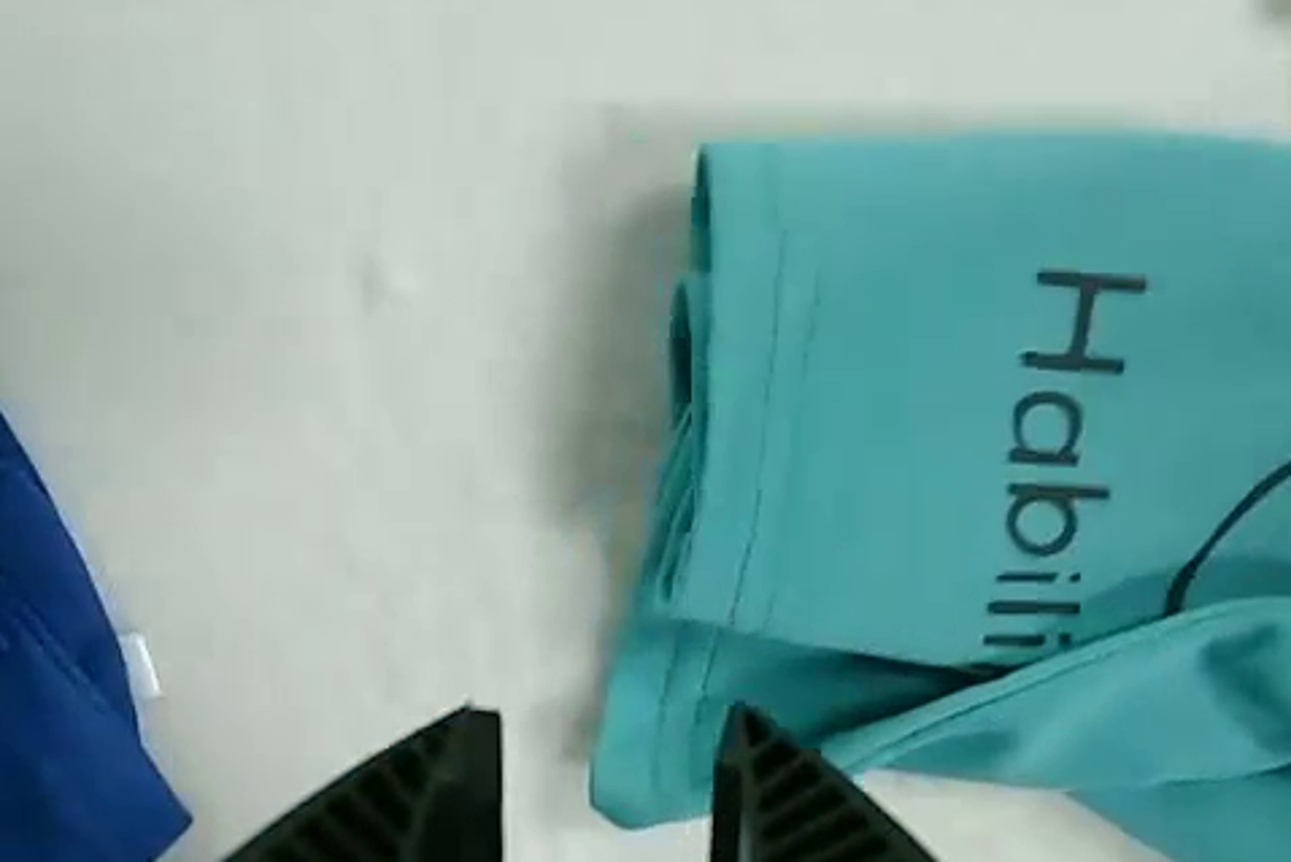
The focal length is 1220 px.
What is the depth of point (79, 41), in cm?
22.0
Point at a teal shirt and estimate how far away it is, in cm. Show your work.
Location: (968, 444)
Edge pixels: (1021, 784), (1126, 133)
Apparent size = √((1126 − 1021)² + (784 − 133)²) = 659 px
Physical size ≈ 11.1 cm
Depth = focal length × physical size / apparent size = 1220 × 11.1 / 659 = 20.5 cm
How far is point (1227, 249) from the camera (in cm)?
19.7
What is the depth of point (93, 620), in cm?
23.5
